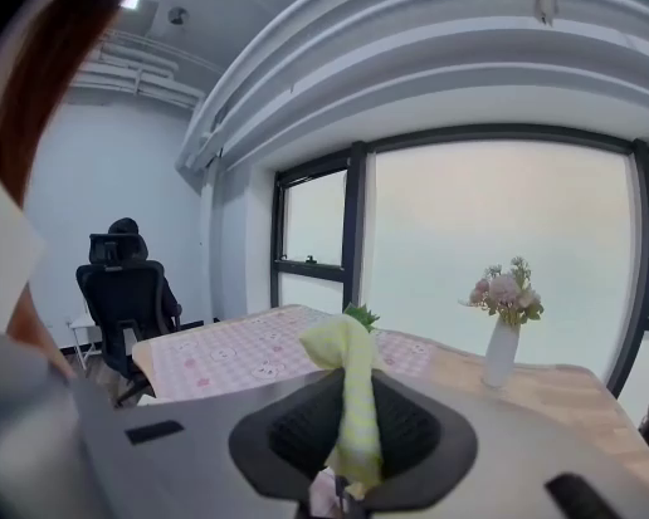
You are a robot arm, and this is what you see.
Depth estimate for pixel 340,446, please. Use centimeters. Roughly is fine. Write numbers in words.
Seven centimetres

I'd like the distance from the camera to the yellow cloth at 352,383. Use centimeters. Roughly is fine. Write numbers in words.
Nine centimetres

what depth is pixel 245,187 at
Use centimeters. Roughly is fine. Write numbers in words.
One hundred sixty-nine centimetres

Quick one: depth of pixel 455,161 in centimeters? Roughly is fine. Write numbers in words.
Eighty-four centimetres

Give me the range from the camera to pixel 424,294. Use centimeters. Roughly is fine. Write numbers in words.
Ninety-seven centimetres

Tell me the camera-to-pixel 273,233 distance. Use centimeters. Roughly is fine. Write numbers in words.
One hundred eighty-two centimetres

